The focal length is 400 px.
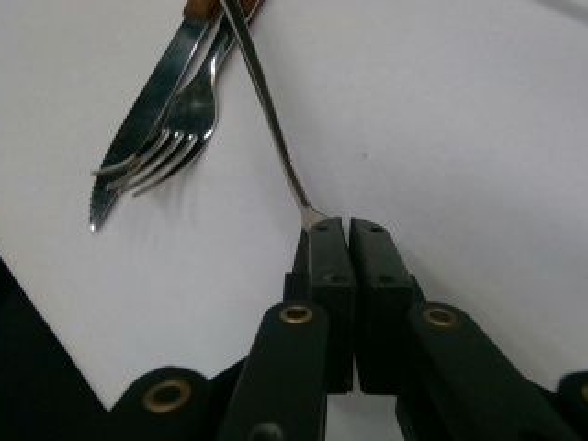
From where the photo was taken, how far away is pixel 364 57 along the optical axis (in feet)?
0.552

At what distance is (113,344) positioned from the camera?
13.4cm

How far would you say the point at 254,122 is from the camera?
0.533 feet

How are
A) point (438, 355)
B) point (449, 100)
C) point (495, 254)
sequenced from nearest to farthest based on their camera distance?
point (438, 355), point (495, 254), point (449, 100)

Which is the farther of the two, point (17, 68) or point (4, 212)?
point (17, 68)

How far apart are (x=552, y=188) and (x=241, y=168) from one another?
0.111 meters

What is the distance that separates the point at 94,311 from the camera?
140 mm

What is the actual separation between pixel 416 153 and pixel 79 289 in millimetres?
131

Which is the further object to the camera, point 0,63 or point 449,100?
point 0,63

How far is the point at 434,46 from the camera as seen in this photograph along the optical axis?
0.542ft

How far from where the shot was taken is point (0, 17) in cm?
21.5

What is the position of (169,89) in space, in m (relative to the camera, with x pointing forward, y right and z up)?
(0.170, -0.053, 0.056)

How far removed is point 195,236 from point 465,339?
0.104 metres

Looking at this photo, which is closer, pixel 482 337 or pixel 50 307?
pixel 482 337

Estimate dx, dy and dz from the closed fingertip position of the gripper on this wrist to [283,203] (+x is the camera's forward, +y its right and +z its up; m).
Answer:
(0.034, -0.015, 0.015)

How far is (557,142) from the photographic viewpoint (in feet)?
0.458

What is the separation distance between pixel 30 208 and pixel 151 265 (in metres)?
0.061

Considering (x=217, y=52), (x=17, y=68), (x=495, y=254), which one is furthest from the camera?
(x=17, y=68)

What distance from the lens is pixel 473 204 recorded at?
13.5 centimetres

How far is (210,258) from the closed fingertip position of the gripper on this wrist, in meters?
0.051

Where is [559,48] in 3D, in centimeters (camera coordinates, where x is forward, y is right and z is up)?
(15.6, 10.7, 6.9)

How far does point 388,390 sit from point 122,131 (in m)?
0.145

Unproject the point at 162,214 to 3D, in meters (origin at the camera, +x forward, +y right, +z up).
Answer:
(0.151, -0.049, 0.002)

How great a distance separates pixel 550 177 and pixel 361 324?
99 mm

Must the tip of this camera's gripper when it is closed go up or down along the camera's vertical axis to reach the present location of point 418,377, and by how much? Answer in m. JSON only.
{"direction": "down", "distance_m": 0.018}

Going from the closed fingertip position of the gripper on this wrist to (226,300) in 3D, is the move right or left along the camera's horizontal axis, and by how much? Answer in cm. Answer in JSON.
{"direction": "left", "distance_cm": 3.4}

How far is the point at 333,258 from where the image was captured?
0.087 m
